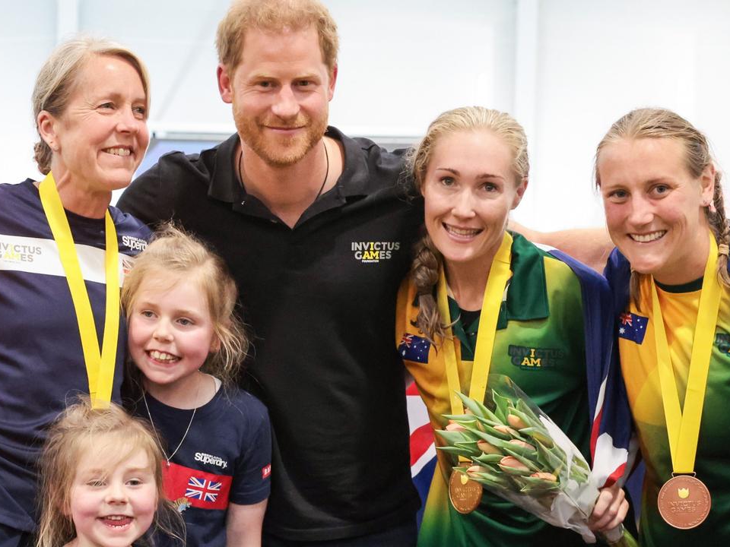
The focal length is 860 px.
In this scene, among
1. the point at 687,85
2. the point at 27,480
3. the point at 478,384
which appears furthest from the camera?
the point at 687,85

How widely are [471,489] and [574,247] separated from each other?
129cm

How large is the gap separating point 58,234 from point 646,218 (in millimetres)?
1511

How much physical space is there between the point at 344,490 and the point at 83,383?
2.70ft

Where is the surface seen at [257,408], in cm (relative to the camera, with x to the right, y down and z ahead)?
(-30, 38, 240)

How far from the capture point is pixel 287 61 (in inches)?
94.1

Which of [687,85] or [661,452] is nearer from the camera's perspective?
[661,452]

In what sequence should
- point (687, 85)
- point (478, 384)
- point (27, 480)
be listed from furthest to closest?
point (687, 85)
point (478, 384)
point (27, 480)

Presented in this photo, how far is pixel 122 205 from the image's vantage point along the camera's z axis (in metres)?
2.67

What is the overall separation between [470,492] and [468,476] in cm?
23

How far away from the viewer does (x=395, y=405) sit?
2.64 metres

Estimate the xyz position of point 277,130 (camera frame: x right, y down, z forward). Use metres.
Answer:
(-0.24, -0.40, 2.41)

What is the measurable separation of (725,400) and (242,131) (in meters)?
1.49

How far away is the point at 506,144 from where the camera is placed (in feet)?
8.06

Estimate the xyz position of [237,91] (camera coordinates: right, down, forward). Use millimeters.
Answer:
(-363, -519, 2449)

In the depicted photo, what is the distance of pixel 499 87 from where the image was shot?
687 cm

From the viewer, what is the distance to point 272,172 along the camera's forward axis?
2493 millimetres

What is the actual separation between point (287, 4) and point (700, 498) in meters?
1.72

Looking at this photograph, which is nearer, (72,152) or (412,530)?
(72,152)

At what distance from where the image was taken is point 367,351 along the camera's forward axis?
100 inches

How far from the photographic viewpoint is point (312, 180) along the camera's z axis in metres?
2.53

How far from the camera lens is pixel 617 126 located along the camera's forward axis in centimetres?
242

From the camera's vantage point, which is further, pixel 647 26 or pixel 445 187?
pixel 647 26
